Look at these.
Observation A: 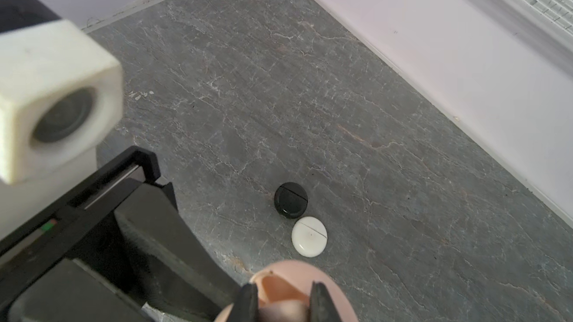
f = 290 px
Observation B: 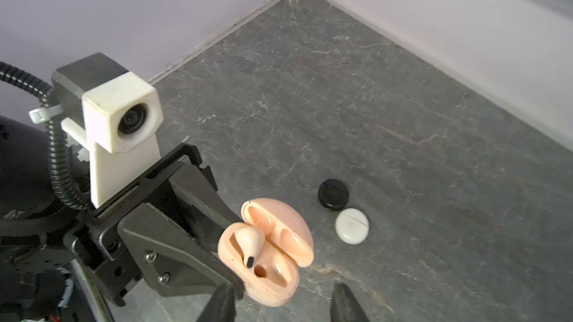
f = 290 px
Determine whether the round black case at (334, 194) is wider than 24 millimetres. yes
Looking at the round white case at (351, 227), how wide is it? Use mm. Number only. 51
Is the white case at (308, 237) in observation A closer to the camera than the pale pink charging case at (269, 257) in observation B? no
